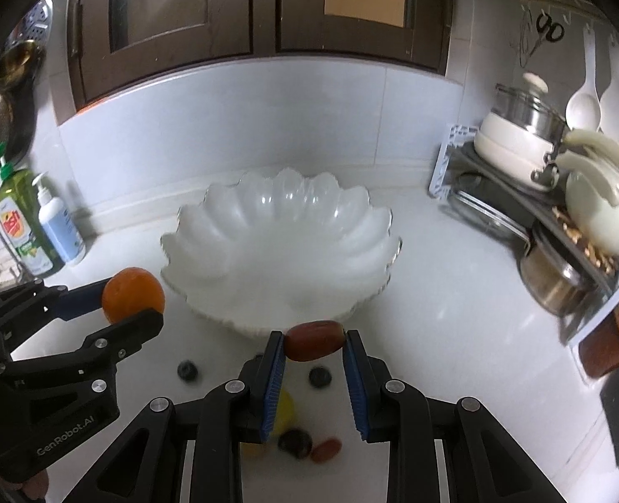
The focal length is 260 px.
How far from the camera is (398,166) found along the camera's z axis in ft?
1.58

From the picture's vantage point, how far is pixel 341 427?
0.19 m

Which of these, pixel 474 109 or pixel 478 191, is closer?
pixel 474 109

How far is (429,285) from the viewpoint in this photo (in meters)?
0.32

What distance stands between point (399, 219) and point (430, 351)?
0.25 m

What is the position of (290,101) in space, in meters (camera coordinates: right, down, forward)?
(-0.032, -0.243, 0.365)

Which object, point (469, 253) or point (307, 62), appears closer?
point (307, 62)

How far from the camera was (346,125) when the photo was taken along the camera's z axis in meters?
0.41

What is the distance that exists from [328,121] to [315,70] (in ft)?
0.31

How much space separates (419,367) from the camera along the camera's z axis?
0.23 meters

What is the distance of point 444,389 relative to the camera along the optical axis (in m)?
0.21

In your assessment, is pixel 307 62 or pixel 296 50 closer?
pixel 307 62

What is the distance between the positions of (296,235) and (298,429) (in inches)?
10.28

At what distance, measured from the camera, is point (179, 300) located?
295mm

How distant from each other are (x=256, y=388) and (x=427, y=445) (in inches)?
2.22

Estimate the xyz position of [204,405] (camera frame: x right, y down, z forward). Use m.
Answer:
(-0.033, 0.047, 0.064)

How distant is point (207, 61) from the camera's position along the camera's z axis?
0.33 metres

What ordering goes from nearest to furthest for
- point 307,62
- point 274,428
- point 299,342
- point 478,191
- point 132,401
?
point 299,342 → point 274,428 → point 132,401 → point 307,62 → point 478,191

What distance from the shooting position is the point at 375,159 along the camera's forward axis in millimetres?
469

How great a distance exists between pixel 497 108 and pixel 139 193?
0.65 m

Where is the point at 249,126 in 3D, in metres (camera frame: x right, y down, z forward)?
(-0.098, -0.206, 0.379)

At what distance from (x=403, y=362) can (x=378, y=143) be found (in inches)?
15.16

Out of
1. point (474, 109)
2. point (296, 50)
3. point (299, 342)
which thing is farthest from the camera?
point (474, 109)
